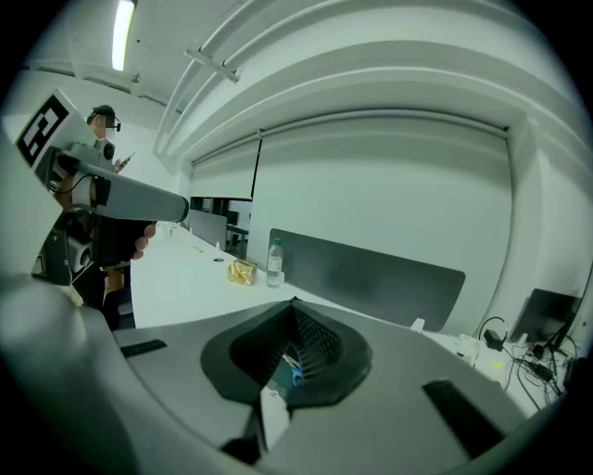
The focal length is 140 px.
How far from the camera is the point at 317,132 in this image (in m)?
0.834

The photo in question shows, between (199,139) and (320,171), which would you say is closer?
(320,171)

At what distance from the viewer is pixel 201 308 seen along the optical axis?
38.9 centimetres

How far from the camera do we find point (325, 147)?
80.8 centimetres

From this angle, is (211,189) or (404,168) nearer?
(404,168)

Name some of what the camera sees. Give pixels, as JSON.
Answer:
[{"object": "blue handle", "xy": [295, 374]}]

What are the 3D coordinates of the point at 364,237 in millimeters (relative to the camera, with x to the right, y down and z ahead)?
(372, 14, 712)

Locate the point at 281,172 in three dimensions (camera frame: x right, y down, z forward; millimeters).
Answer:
(-112, -475, 1007)

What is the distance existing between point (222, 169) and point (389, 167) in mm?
1658

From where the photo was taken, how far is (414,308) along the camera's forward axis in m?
0.370

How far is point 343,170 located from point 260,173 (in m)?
0.698

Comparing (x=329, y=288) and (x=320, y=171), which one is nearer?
(x=329, y=288)

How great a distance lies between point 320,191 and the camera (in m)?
0.844

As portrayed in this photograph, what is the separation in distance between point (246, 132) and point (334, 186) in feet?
3.423

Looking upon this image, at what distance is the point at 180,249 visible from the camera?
832mm

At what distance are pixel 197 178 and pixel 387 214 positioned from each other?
2.550 metres

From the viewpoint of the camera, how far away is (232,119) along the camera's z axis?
1025 millimetres

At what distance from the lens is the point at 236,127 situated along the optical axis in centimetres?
104.8
